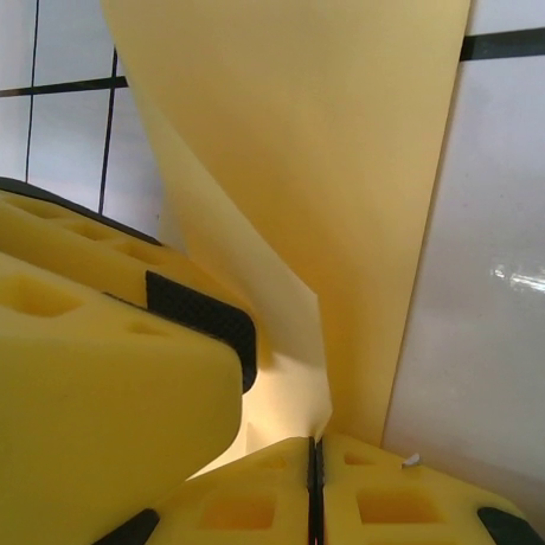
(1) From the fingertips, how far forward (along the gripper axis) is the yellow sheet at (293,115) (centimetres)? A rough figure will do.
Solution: 4
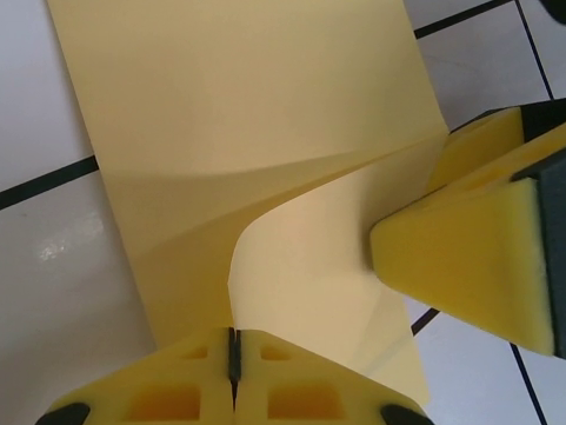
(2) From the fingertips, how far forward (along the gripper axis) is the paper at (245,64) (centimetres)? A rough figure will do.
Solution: 8
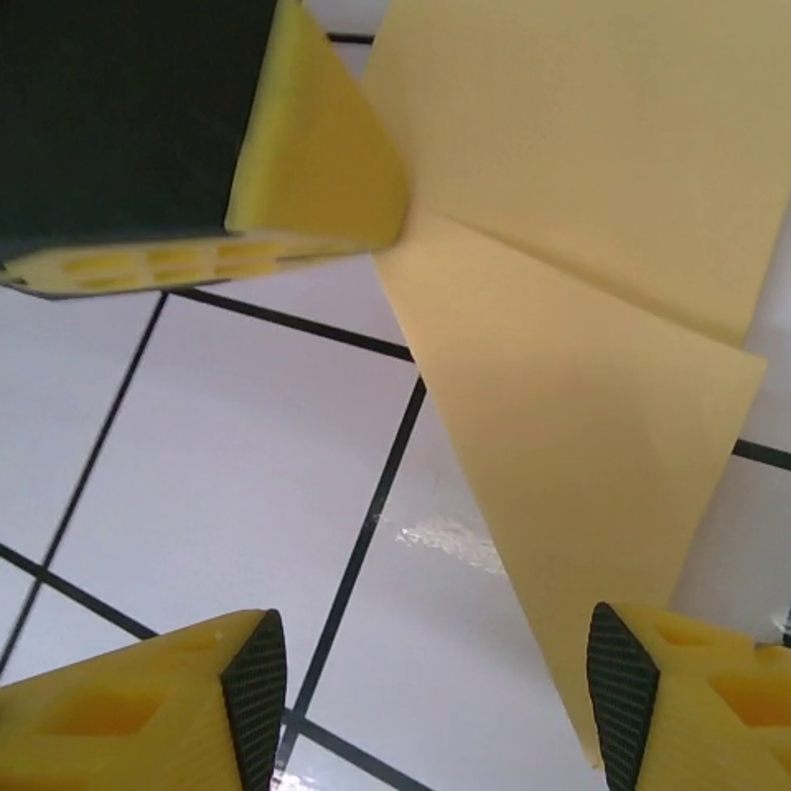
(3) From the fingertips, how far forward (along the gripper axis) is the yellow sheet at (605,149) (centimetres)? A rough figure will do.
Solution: 11
